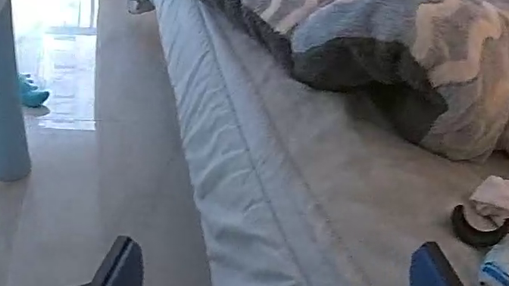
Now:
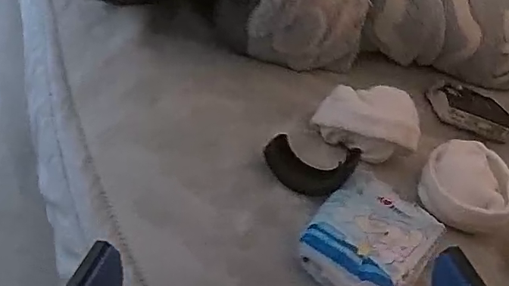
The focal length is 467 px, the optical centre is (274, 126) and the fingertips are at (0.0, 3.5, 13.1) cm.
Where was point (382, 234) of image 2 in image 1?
out of view
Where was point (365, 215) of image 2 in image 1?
out of view
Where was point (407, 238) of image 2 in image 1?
out of view
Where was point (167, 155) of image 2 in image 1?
[381, 211]
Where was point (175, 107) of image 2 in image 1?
[382, 177]
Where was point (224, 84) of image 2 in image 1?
[410, 164]
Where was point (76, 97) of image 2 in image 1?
[297, 159]
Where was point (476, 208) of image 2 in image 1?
out of view
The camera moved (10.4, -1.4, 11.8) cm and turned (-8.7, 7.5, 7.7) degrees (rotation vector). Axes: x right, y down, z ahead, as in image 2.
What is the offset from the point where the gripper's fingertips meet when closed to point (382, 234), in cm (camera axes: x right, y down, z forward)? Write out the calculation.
In image 1: out of view, so can't triangulate
Estimated depth ≈ 21.6 cm
Right of the camera ≈ 5.2 cm
Down from the camera ≈ 5.2 cm
From the fingertips = (right, down, depth) - fingertips = (5.2, 5.2, 21.6) - (0.0, 3.5, 13.1) = (5.2, 1.7, 8.5) cm
Would closing now pinch that exact spot? no
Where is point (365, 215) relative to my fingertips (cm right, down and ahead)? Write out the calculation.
In image 1: out of view, so can't triangulate
Estimated depth ≈ 22.5 cm
Right of the camera ≈ 4.5 cm
Down from the camera ≈ 4.4 cm
From the fingertips = (right, down, depth) - fingertips = (4.5, 4.4, 22.5) - (0.0, 3.5, 13.1) = (4.5, 0.9, 9.4) cm
Would closing now pinch that exact spot? no
